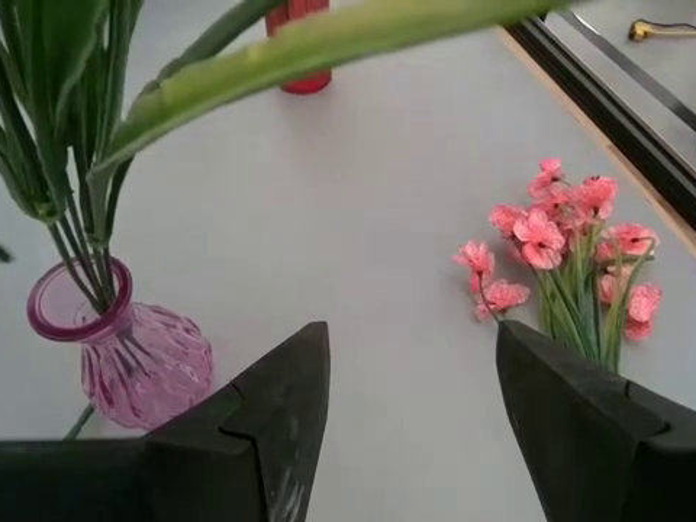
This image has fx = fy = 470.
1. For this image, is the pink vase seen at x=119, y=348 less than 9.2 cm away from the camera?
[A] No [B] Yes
A
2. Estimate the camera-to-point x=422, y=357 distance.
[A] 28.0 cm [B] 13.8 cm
A
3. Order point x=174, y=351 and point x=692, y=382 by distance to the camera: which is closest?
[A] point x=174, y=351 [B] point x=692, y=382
A
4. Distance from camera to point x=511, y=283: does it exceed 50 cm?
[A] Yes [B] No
B
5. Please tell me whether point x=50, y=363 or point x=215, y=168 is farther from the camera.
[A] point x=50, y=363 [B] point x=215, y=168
B
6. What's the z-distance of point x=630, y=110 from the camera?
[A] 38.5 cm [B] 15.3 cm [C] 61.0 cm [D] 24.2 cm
A
